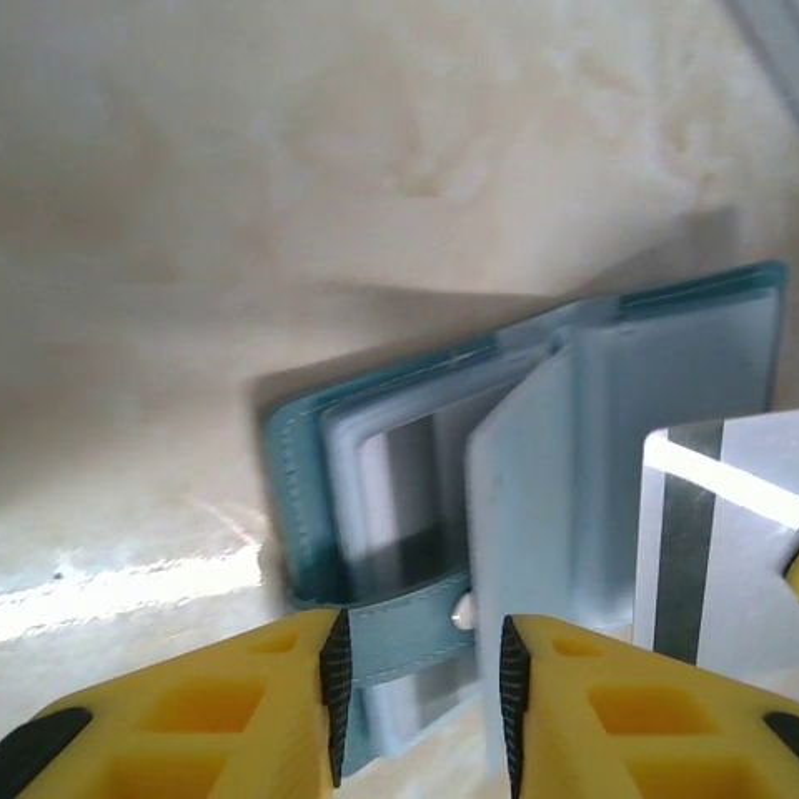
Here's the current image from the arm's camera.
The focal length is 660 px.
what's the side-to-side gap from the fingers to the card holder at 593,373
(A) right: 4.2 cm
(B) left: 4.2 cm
(A) right: 4.2 cm
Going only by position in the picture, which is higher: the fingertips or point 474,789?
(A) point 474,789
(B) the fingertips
(B) the fingertips
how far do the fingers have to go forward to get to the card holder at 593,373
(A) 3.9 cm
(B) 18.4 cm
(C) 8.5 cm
(C) 8.5 cm
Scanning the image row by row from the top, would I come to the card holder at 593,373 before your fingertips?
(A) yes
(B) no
(A) yes
